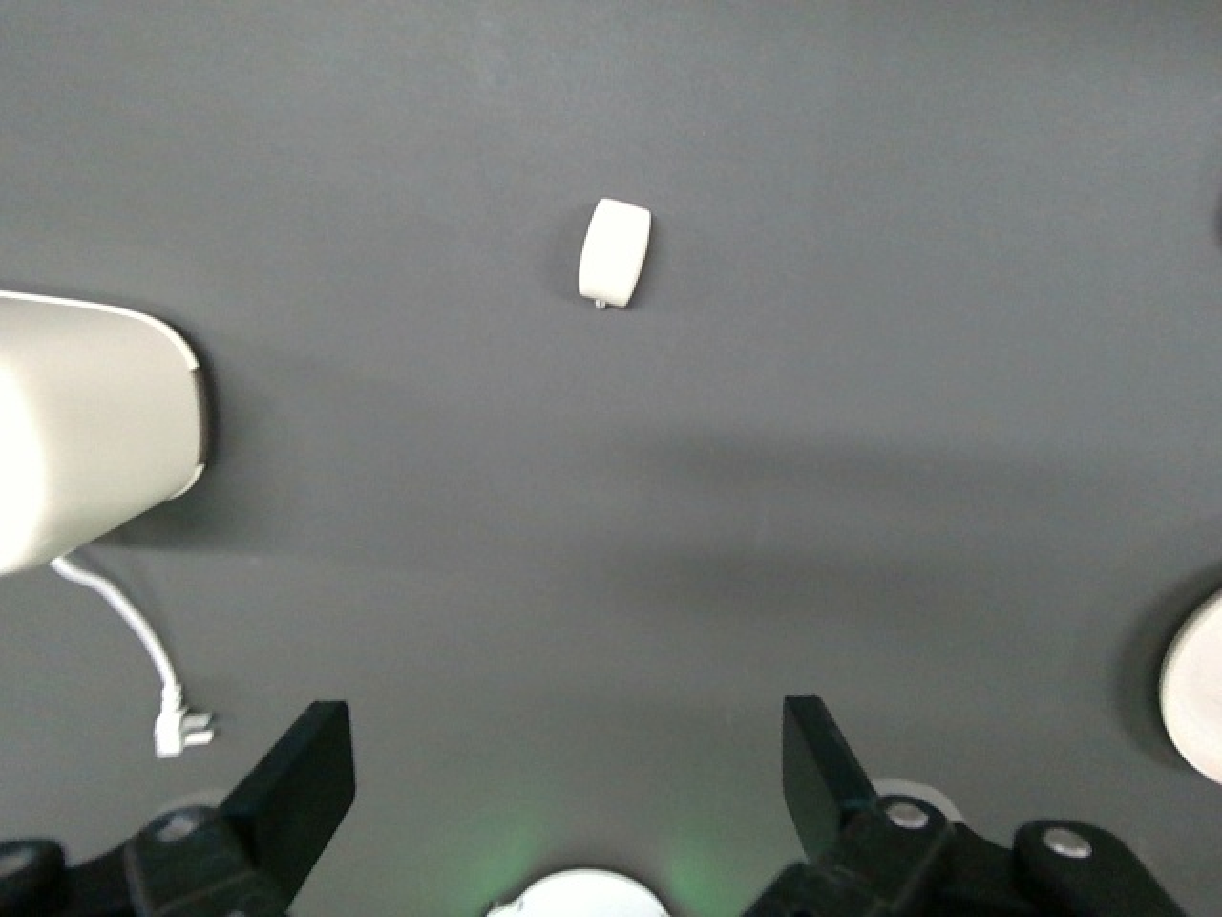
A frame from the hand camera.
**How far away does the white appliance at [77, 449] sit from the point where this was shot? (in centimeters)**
39.5 centimeters.

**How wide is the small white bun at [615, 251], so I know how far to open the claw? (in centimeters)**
3.9 centimeters.

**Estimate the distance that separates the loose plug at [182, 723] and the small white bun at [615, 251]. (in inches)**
20.1 inches.

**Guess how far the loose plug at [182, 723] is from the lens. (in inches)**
23.4 inches.

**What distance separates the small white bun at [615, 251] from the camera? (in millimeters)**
448 millimeters.

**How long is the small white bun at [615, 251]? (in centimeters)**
6.7 centimeters.

